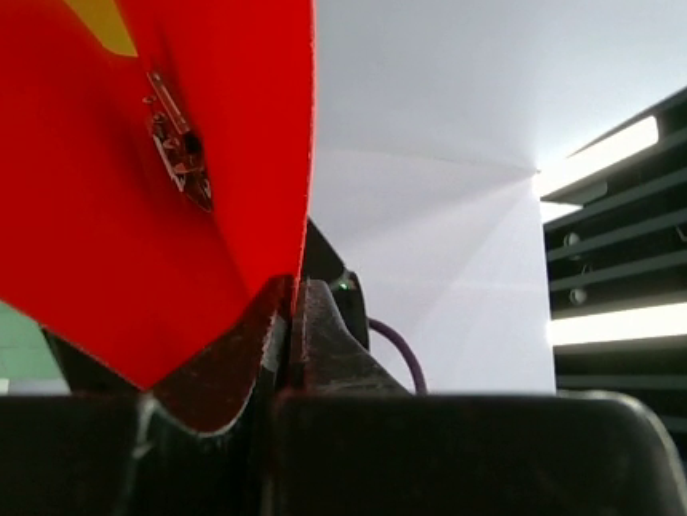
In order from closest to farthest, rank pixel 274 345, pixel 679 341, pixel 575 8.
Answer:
pixel 274 345 → pixel 575 8 → pixel 679 341

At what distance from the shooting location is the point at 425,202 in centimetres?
121.8

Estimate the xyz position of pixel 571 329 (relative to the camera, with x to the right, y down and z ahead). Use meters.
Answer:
(1.006, 0.315, 2.830)

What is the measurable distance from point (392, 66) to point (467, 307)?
0.487 meters

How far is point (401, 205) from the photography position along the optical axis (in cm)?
120.3

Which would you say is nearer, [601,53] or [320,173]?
[601,53]

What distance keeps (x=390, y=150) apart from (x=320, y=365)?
1.142m

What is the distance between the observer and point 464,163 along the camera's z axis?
1259 millimetres

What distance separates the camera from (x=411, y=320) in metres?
1.151

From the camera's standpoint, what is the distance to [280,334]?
10.7 cm

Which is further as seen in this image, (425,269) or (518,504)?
(425,269)

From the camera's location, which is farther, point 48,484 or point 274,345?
point 274,345

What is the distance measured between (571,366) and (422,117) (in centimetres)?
215.6

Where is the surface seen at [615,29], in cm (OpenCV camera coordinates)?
(36.4, -30.5, 82.8)

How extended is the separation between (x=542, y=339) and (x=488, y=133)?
400 mm

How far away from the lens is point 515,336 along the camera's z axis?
119.3 cm

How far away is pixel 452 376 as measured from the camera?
114.2 centimetres

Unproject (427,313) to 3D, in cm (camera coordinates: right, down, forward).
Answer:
(15.2, 10.1, 116.2)

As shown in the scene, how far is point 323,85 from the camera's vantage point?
96.3 centimetres

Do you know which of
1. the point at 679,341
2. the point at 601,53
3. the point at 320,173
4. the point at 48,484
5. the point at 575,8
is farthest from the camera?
the point at 679,341

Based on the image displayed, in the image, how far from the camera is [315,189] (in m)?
1.161

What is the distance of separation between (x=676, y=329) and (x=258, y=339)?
259.7 centimetres

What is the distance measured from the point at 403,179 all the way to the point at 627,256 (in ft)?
5.718
